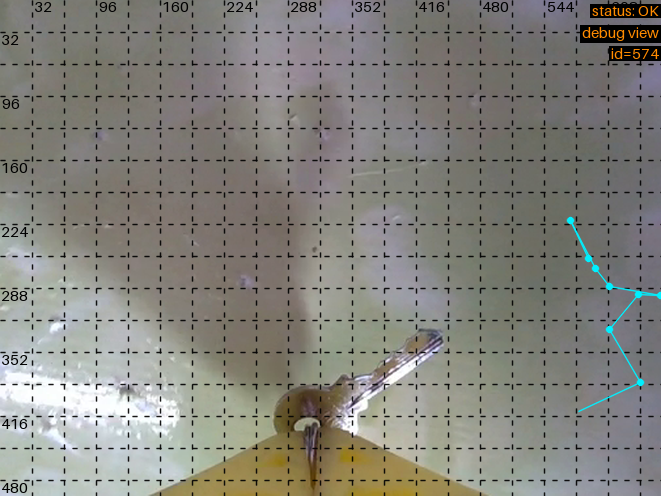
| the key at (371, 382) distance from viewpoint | 0.10 metres |
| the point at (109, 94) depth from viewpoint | 0.09 metres |
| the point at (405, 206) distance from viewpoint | 0.10 metres |
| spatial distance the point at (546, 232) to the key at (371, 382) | 0.04 metres |
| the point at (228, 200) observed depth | 0.10 metres |
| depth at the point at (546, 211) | 0.10 metres |
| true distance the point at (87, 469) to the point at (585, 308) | 0.10 metres |
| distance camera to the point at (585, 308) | 0.10 metres |
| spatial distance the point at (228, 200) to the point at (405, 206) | 0.03 metres |
